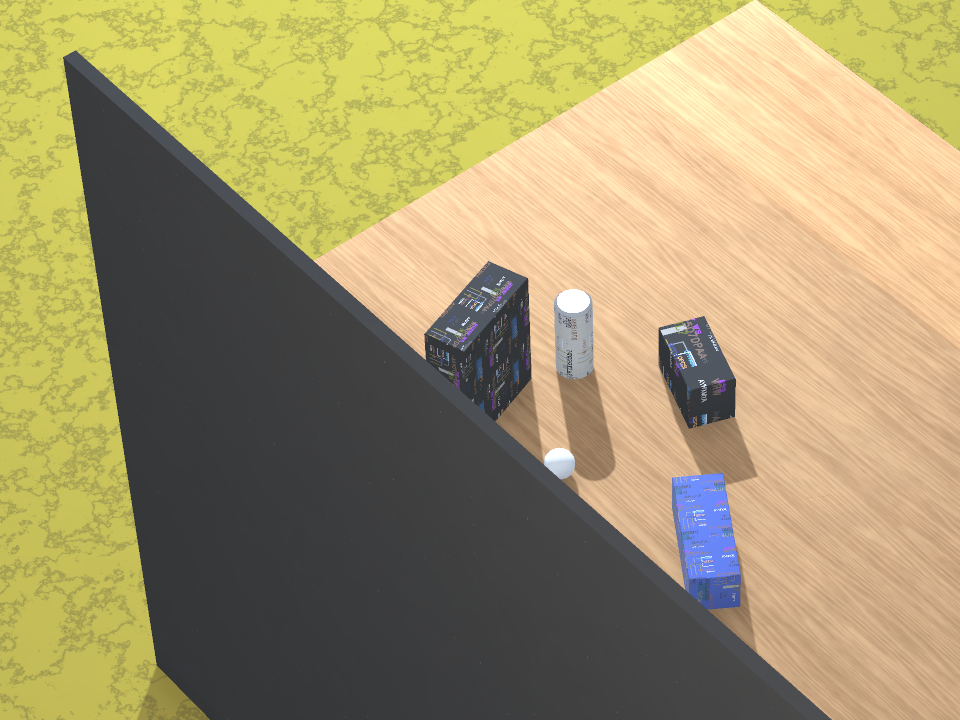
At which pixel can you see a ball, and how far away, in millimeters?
(560, 462), 5155 millimeters

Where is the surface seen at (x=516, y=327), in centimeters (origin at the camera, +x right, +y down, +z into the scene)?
(5.0, -4.4, 519.8)

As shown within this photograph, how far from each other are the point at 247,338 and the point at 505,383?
19.33 inches

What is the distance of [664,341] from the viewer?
5252 millimetres

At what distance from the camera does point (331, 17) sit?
22.410 feet

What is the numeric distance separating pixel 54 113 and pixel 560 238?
148.6 cm

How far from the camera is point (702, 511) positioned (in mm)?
5052

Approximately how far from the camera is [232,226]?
4742 mm

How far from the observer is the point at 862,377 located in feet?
17.372

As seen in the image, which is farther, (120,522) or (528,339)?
(120,522)

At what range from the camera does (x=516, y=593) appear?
4601 millimetres

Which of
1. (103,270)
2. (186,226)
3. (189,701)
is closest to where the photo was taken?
(186,226)

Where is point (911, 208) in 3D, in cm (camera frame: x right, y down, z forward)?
(62.5, -21.9, 551.8)

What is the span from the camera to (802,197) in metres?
5.541

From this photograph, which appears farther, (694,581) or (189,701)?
(189,701)

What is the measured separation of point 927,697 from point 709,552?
1.126ft

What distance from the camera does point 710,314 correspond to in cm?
538.7

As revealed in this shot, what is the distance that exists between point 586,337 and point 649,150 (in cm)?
47.2
